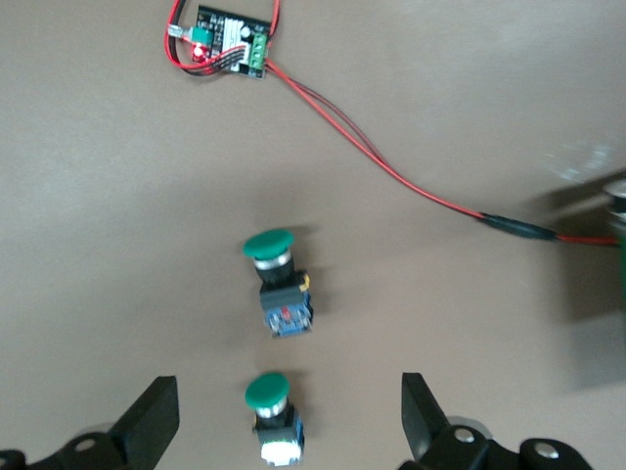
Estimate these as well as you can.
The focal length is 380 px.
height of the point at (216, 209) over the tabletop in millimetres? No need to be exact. Approximately 0 mm.
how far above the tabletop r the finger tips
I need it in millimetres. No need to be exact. Approximately 147 mm.
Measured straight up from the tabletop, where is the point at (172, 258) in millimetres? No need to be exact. Approximately 0 mm.
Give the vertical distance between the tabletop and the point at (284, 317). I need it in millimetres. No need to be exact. Approximately 28 mm.
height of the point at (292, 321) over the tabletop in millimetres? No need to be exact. Approximately 27 mm.
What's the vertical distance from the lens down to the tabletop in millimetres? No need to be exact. Approximately 282 mm.
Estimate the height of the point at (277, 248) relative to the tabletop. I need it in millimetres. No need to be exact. Approximately 29 mm.
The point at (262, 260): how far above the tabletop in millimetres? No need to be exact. Approximately 29 mm.
